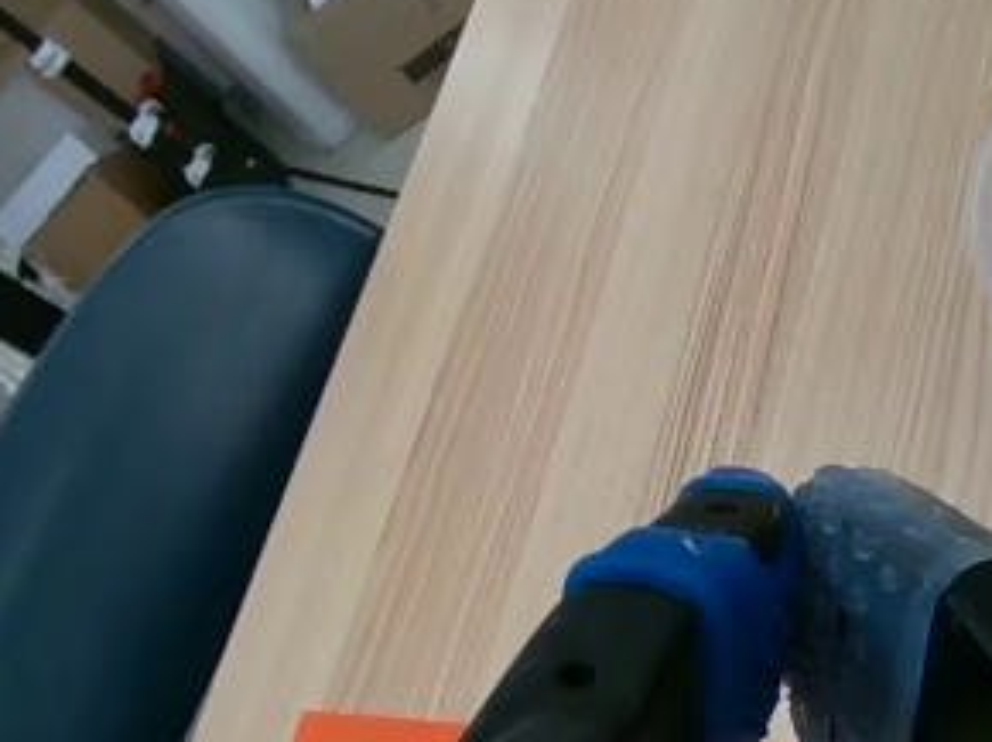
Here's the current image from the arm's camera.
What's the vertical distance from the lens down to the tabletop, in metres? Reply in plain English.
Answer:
The camera is 0.302 meters above the tabletop.
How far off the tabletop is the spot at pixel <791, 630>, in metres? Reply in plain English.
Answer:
The spot at pixel <791, 630> is 0.204 meters above the tabletop.
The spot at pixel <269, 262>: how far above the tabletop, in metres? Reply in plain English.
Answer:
The spot at pixel <269, 262> is 0.031 meters above the tabletop.
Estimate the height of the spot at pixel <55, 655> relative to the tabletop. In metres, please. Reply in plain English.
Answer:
Measured up from the tabletop, the spot at pixel <55, 655> is at 0.021 meters.
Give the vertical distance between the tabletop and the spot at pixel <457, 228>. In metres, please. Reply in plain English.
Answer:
The spot at pixel <457, 228> is 0.000 meters above the tabletop.
